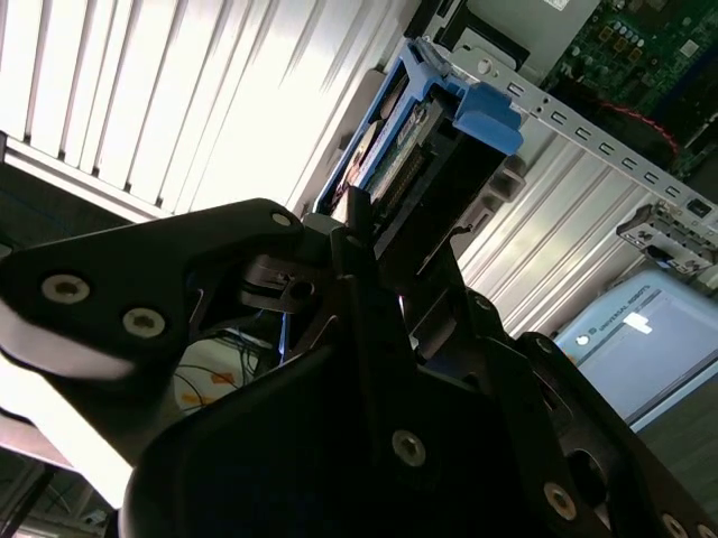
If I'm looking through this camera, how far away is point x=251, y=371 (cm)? Looks like 162 centimetres.
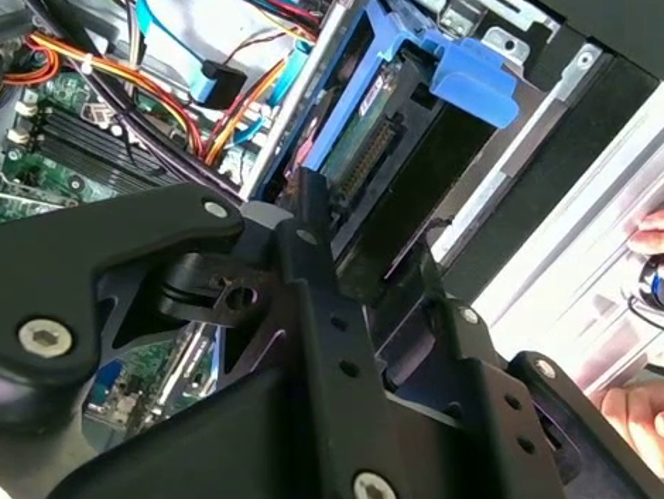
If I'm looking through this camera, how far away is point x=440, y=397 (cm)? Looks like 11 centimetres.
